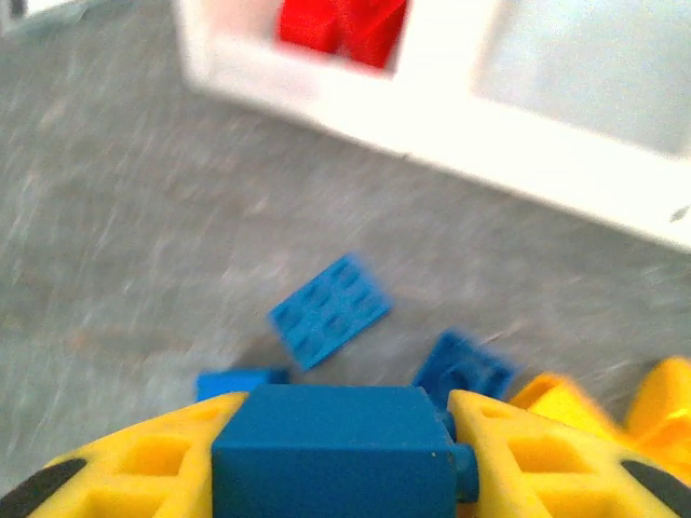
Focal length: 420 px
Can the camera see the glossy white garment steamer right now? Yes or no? no
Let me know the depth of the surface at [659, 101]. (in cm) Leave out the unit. 19.7
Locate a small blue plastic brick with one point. [329, 447]
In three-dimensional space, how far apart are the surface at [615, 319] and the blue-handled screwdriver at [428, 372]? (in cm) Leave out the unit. not visible
